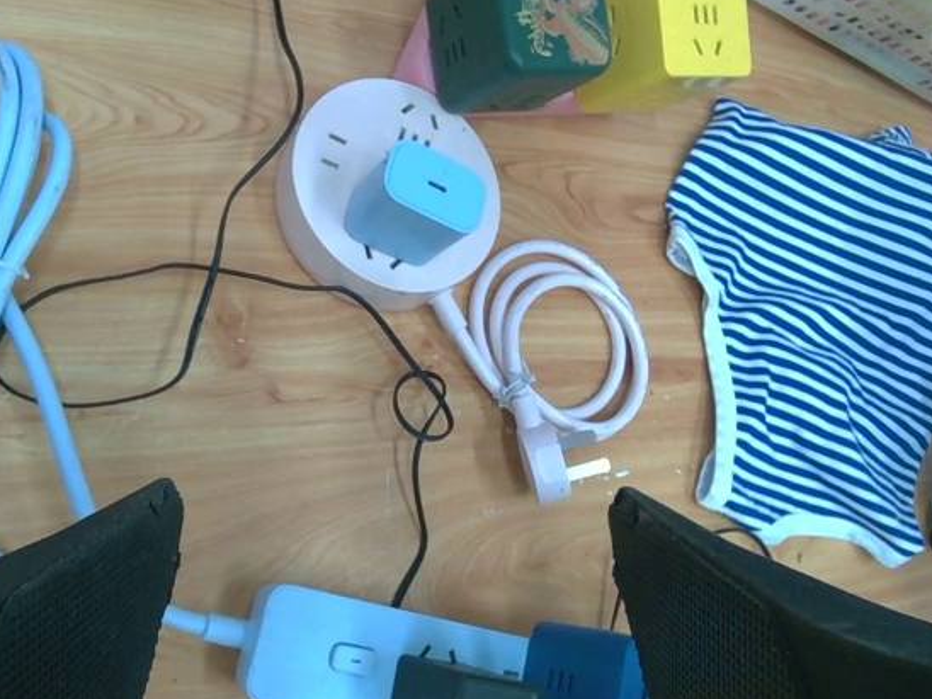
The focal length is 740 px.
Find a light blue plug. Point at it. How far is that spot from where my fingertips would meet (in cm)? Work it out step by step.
Where the fingertips would meet: pixel (390, 492), depth ≈ 14.9 cm
Light blue plug: pixel (419, 201), depth ≈ 27.5 cm
Forward = object depth − fingertip depth = 27.5 − 14.9 = 12.6 cm
Right of the fingertips ≈ 1.0 cm
Down from the fingertips ≈ -9.3 cm
Total distance = √(forward² + right² + down²) = √(12.6² + 1.0² + (-9.3)²) = 15.7 cm
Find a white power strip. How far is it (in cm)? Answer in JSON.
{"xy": [329, 640], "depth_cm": 27.6}
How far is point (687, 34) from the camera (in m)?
0.326
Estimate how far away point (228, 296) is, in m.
0.314
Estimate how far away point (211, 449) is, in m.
0.300
